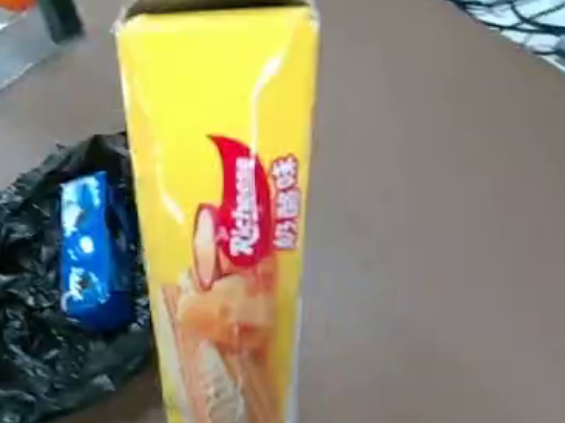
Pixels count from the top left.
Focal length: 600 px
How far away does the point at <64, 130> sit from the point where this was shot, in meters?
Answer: 0.859 meters
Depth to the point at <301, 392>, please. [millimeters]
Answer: 569 millimeters
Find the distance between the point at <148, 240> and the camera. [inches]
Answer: 3.9 inches
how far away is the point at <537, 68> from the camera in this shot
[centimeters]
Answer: 73.1 centimeters
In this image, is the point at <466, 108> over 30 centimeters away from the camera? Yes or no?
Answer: yes
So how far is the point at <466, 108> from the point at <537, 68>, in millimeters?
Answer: 101 millimeters
